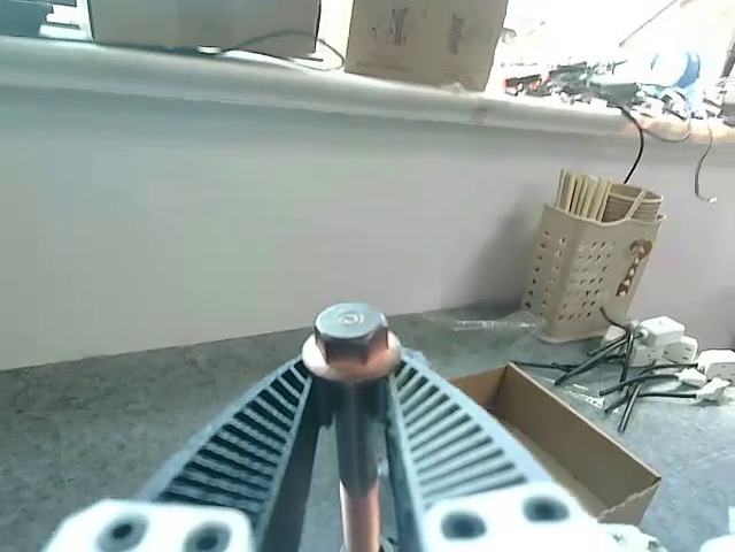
Operator: depth of the spot at pixel x=314, y=313
In centimetres, please.
Robot: 59.3 centimeters
Operator: Can you tell if the spot at pixel x=549, y=160 is closer to the camera than the copper-coloured bolt @ x=350, y=336? (Y/N)
Robot: N
Operator: How far would I have to move to get from the copper-coloured bolt @ x=350, y=336 to the spot at pixel x=502, y=107 in a straight line? In centimetres, please.
Robot: 53.4 centimeters
